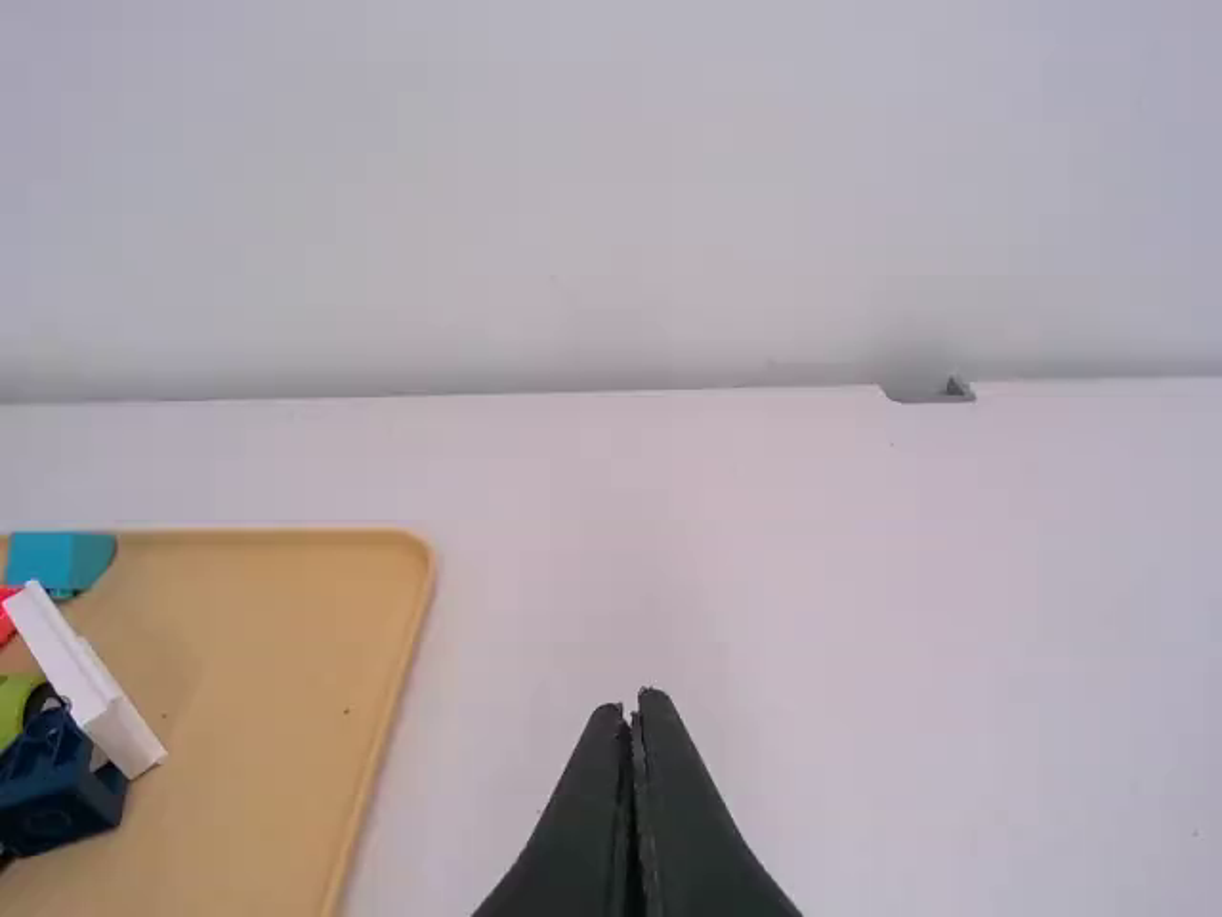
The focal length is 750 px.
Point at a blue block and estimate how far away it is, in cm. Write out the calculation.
Location: (65, 562)
Opposite edges: (58, 597), (61, 534)
Span in pixels = √((61 − 58)² + (597 − 534)²) = 63 px
Physical span ≈ 3.2 cm
Distance = focal length × physical span ÷ span in pixels = 750 × 3.2 ÷ 63 = 38.1 cm
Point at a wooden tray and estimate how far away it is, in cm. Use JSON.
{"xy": [256, 644], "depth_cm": 35.0}
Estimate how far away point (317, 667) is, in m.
0.338
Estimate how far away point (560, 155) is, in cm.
50.1
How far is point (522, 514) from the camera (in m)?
0.438
